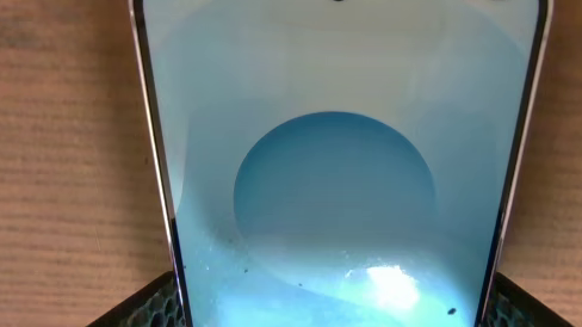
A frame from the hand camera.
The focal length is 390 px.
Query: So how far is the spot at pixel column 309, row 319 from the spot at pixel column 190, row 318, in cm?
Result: 2.9
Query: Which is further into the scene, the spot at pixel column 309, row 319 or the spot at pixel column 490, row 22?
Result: spot at pixel column 309, row 319
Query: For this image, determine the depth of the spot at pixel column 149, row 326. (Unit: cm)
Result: 8.3
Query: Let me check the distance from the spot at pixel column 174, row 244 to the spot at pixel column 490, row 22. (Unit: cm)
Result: 7.8
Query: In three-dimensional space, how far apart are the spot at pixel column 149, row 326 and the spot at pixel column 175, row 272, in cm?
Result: 1.3
